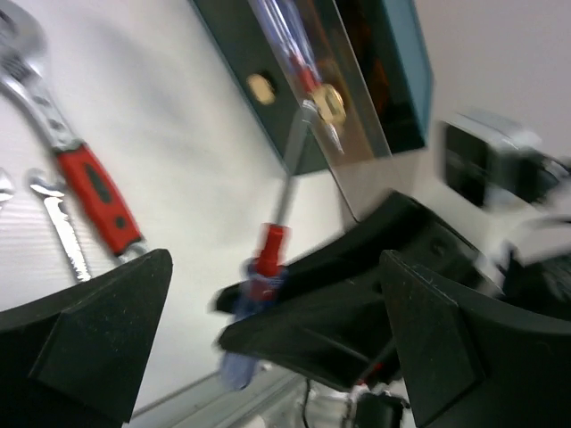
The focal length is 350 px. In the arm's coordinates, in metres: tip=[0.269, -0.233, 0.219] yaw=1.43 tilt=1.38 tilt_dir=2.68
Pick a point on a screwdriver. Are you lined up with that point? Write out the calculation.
Screwdriver: at (266, 275)
Going straight down, the gripper lands at: (35, 290)
Gap right in the image ≈ 0.017 m
Gap up in the image ≈ -0.005 m (as if seen from straight overhead; perspective puts the point's pixel above the landing spot)
Image right, in the arm's axes = (cos(yaw), sin(yaw)) = (cos(1.43), sin(1.43)) = (0.140, 0.990)
Image up, in the arm's axes = (-sin(yaw), cos(yaw)) = (-0.990, 0.140)
Move = gap right * image right + gap up * image up = 0.017 * (0.140, 0.990) + (-0.005) * (-0.990, 0.140) = (0.007, 0.016) m
Target = tip + move = (0.269, -0.233) + (0.007, 0.016) = (0.276, -0.217) m
Distance to move = sqrt(0.007^2 + 0.016^2) = 0.017 m
Lined up (within 0.02 m)? 0.017 < 0.02, so yes
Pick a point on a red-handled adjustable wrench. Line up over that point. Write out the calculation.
Red-handled adjustable wrench: at (22, 40)
Going straight down, the gripper lands at: (35, 290)
Gap right in the image ≈ -0.053 m
Gap up in the image ≈ 0.187 m
Image right, in the arm's axes = (cos(yaw), sin(yaw)) = (cos(1.43), sin(1.43)) = (0.140, 0.990)
Image up, in the arm's axes = (-sin(yaw), cos(yaw)) = (-0.990, 0.140)
Move = gap right * image right + gap up * image up = -0.053 * (0.140, 0.990) + 0.187 * (-0.990, 0.140) = (-0.193, -0.026) m
Target = tip + move = (0.269, -0.233) + (-0.193, -0.026) = (0.076, -0.259) m
Distance to move = sqrt((-0.193)^2 + (-0.026)^2) = 0.195 m
Lined up already (within 0.02 m)? 0.195 >= 0.02, so no
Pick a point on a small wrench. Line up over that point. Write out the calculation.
Small wrench: at (50, 192)
Going straight down, the gripper lands at: (35, 290)
Gap right in the image ≈ -0.005 m (as if seen from straight overhead; perspective puts the point's pixel right of the landing spot)
Gap up in the image ≈ 0.079 m
Image right, in the arm's axes = (cos(yaw), sin(yaw)) = (cos(1.43), sin(1.43)) = (0.140, 0.990)
Image up, in the arm's axes = (-sin(yaw), cos(yaw)) = (-0.990, 0.140)
Move = gap right * image right + gap up * image up = -0.005 * (0.140, 0.990) + 0.079 * (-0.990, 0.140) = (-0.079, 0.006) m
Target = tip + move = (0.269, -0.233) + (-0.079, 0.006) = (0.190, -0.227) m
Distance to move = sqrt((-0.079)^2 + 0.006^2) = 0.079 m
Lined up already (within 0.02 m)? 0.079 >= 0.02, so no
